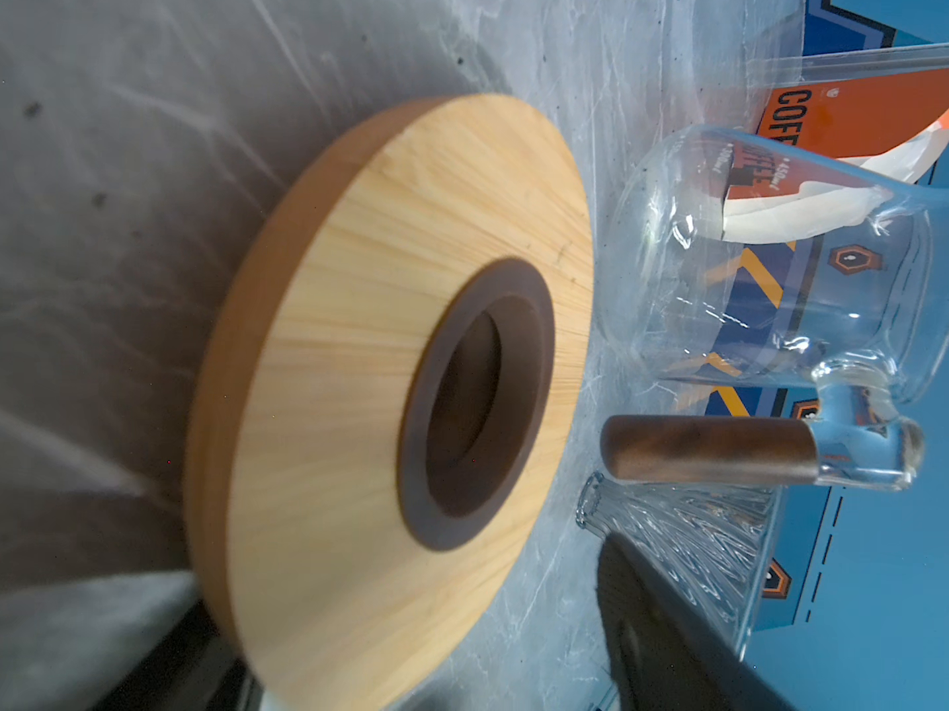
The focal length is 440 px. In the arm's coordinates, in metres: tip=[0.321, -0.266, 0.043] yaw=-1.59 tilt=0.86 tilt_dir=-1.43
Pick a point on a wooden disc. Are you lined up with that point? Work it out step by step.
Wooden disc: at (446, 189)
Going straight down, the gripper lands at: (350, 495)
Error right in the picture ≈ 0.001 m
Error up in the picture ≈ 0.072 m
Picture right, in the arm's axes = (cos(yaw), sin(yaw)) = (cos(-1.59), sin(-1.59)) = (-0.019, -1.000)
Picture up, in the arm's axes = (-sin(yaw), cos(yaw)) = (1.000, -0.019)
Move = error right × picture right + error up × picture up = 0.001 × (-0.019, -1.000) + 0.072 × (1.000, -0.019) = (0.072, -0.002) m
Goal = tip + move = (0.321, -0.266) + (0.072, -0.002) = (0.393, -0.268) m
Distance to move = √(0.072² + (-0.002)²) = 0.072 m
Lined up (within 0.02 m)? 0.072 ≥ 0.02, so no
